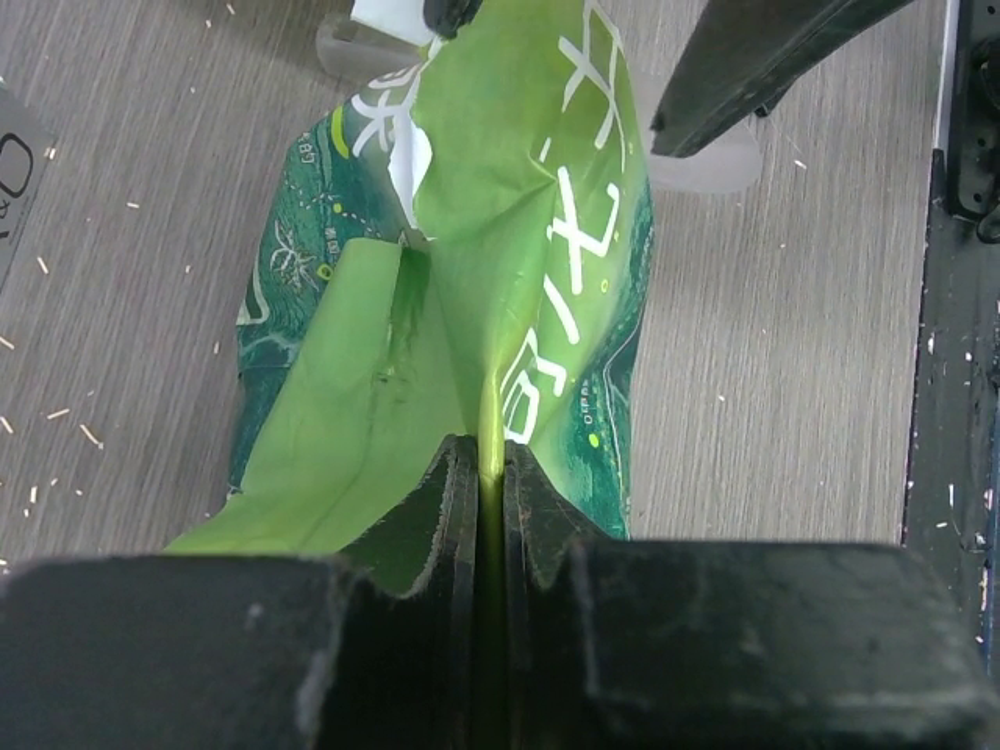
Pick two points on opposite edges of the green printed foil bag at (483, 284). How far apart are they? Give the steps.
Actual span ~ 12.8 cm
Endpoints: (255, 266), (643, 297)
Span in pixels = sqrt((643 - 255)**2 + (297 - 266)**2) = 389 px
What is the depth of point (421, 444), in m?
0.15
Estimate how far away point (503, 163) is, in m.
0.13
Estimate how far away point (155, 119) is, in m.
0.29
